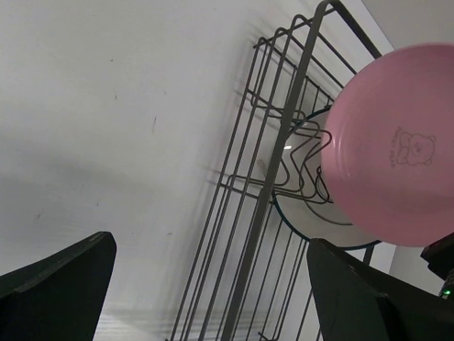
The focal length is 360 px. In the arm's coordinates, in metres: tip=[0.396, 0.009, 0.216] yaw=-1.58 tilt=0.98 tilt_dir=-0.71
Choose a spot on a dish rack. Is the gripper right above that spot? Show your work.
Dish rack: at (253, 289)
Going straight down, the gripper lands at: (46, 185)
Offset right in the image: about 0.261 m
Offset up in the image: about -0.174 m
Image right, in the arm's axes = (cos(yaw), sin(yaw)) = (cos(-1.58), sin(-1.58)) = (-0.009, -1.000)
Image up, in the arm's axes = (-sin(yaw), cos(yaw)) = (1.000, -0.009)
Move = offset right * image right + offset up * image up = 0.261 * (-0.009, -1.000) + (-0.174) * (1.000, -0.009) = (-0.176, -0.259) m
Target = tip + move = (0.396, 0.009) + (-0.176, -0.259) = (0.220, -0.250) m
Distance to move = sqrt((-0.176)^2 + (-0.259)^2) = 0.313 m
Lined up (within 0.02 m)? 0.313 >= 0.02, so no
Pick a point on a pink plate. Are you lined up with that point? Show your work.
Pink plate: at (422, 125)
Going straight down, the gripper lands at: (46, 185)
Offset right in the image: about 0.308 m
Offset up in the image: about 0.052 m
Image right, in the arm's axes = (cos(yaw), sin(yaw)) = (cos(-1.58), sin(-1.58)) = (-0.009, -1.000)
Image up, in the arm's axes = (-sin(yaw), cos(yaw)) = (1.000, -0.009)
Move = offset right * image right + offset up * image up = 0.308 * (-0.009, -1.000) + 0.052 * (1.000, -0.009) = (0.049, -0.308) m
Target = tip + move = (0.396, 0.009) + (0.049, -0.308) = (0.445, -0.299) m
Distance to move = sqrt(0.049^2 + (-0.308)^2) = 0.312 m
Lined up (within 0.02 m)? 0.312 >= 0.02, so no
